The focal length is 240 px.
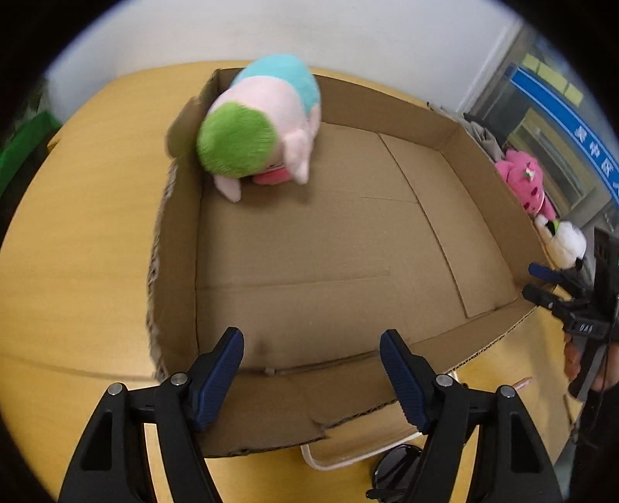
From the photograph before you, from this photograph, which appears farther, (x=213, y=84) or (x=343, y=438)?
(x=213, y=84)

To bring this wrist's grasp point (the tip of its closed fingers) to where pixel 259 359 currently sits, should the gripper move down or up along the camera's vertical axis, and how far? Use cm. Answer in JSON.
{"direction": "down", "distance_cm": 2.6}

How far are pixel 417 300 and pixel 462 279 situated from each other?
0.085 meters

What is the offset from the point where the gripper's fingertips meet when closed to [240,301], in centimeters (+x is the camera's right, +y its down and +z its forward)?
(-4.9, -1.0, 2.9)

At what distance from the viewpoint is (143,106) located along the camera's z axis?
268mm

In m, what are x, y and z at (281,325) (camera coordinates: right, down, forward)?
(-0.020, 0.041, 0.160)

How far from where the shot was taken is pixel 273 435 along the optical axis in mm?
74

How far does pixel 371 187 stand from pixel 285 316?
0.592 feet

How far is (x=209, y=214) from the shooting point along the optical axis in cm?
18.4

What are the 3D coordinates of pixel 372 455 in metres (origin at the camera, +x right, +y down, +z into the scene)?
(0.046, 0.144, 0.134)

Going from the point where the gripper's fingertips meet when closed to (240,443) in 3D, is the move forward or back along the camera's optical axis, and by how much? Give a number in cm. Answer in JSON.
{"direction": "back", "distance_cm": 6.5}

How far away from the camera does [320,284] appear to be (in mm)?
183

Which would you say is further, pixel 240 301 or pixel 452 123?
pixel 452 123

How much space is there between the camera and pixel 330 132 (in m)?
0.292

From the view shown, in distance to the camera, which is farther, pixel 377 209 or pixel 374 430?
pixel 377 209

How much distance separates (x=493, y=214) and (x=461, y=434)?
0.390 m

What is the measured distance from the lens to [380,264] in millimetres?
209

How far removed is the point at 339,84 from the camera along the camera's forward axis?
242 mm

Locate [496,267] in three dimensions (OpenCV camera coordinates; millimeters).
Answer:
(269, 2, 269)

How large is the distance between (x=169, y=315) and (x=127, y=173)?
0.213m

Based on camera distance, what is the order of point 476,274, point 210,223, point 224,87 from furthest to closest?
point 476,274
point 224,87
point 210,223

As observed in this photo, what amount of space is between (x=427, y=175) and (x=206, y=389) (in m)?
0.378

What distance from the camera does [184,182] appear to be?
14.0cm

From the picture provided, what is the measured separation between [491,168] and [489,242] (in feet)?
0.434

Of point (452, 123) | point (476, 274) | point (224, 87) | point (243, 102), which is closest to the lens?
point (243, 102)

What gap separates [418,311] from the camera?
197 mm

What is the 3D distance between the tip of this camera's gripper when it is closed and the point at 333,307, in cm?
5.0
